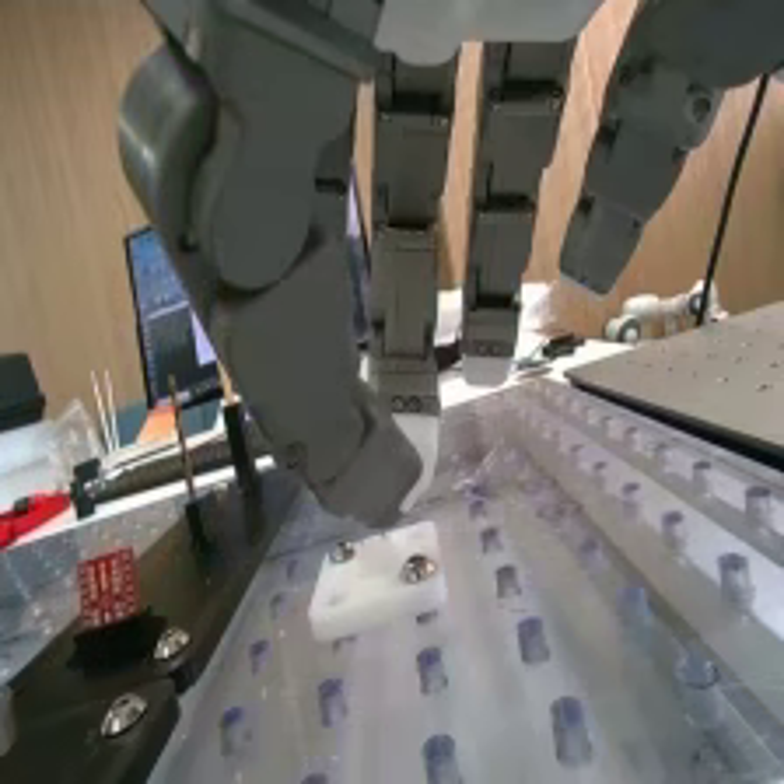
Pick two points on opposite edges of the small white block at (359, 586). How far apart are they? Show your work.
Actual size ≈ 3.8 cm
Opposite edges: (314, 598), (439, 565)
Apparent size = √((439 − 314)² + (598 − 565)²) = 129 px
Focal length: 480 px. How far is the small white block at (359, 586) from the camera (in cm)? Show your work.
Distance from the camera = focal length × actual size ÷ apparent size = 480 × 3.8 ÷ 129 = 14.1 cm
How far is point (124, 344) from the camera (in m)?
2.77
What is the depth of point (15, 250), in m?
2.75
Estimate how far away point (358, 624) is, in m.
0.13
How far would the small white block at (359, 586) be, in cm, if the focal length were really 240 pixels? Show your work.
Distance from the camera = focal length × actual size ÷ apparent size = 240 × 3.8 ÷ 129 = 7.1 cm
